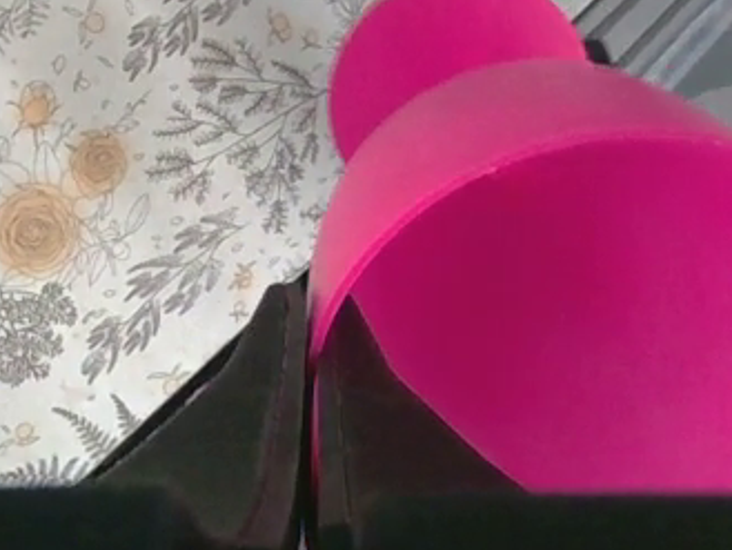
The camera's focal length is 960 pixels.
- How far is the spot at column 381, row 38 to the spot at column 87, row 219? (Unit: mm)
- They're about 222 millimetres apart.
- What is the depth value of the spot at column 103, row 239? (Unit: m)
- Depth: 0.443 metres.
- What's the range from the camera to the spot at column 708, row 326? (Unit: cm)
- It's 15.7 centimetres away.
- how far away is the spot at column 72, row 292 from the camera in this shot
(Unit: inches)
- The depth is 17.2 inches.
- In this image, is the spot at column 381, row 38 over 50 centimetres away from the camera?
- no
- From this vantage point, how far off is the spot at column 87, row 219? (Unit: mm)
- About 437 millimetres.
